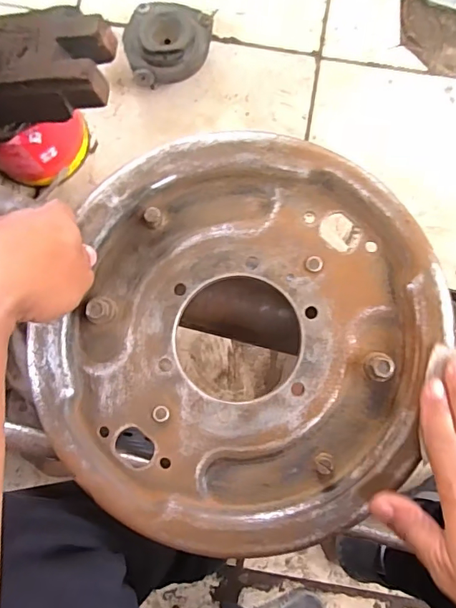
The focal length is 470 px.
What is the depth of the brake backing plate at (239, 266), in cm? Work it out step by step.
Endpoints: (25, 343), (455, 343)
Real size: about 31.3 cm
Size in the image = 455 - 25 = 430 px
Depth = focal length * real size / size in the image = 470 * 31.3 / 430 = 34.2 cm
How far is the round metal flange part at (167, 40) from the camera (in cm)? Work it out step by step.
Endpoints: (122, 40), (211, 40)
Real size: about 14.0 cm
Size in the image = 211 - 122 = 89 px
Depth = focal length * real size / size in the image = 470 * 14.0 / 89 = 73.9 cm
